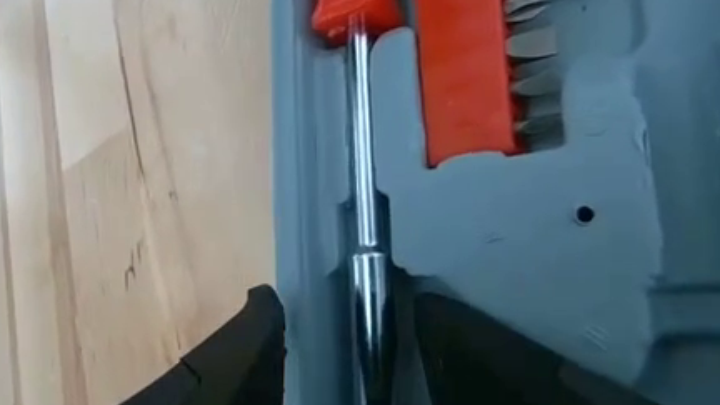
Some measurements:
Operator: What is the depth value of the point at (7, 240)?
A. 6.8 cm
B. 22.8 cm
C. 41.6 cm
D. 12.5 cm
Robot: B
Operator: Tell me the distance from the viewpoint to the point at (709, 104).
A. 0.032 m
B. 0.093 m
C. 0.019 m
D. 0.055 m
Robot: B
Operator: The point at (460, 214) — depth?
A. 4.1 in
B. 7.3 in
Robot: A
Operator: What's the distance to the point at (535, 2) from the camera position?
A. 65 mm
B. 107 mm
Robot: B
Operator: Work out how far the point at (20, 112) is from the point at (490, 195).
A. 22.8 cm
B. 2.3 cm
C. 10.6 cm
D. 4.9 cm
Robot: A
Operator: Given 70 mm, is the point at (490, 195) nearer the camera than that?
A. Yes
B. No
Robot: B
